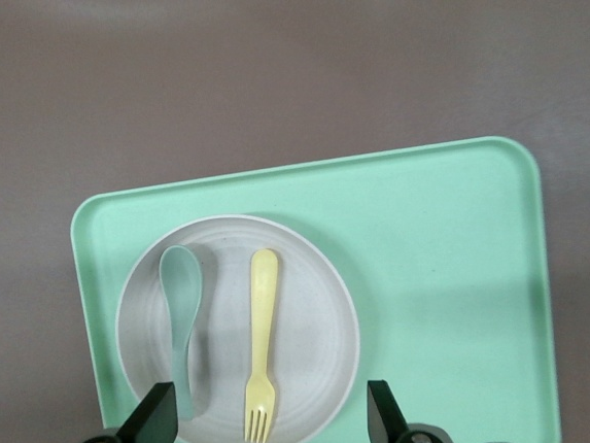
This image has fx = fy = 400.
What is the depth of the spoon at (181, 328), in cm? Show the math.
True span ~ 14.6 cm
Endpoints: (181, 245), (181, 417)
Span in pixels = 417 - 245 = 172 px
Distance from the camera = focal length * true span / span in pixels = 400 * 14.6 / 172 = 34.0 cm
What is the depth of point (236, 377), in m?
0.34
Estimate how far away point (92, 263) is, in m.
0.35
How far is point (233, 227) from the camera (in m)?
0.33
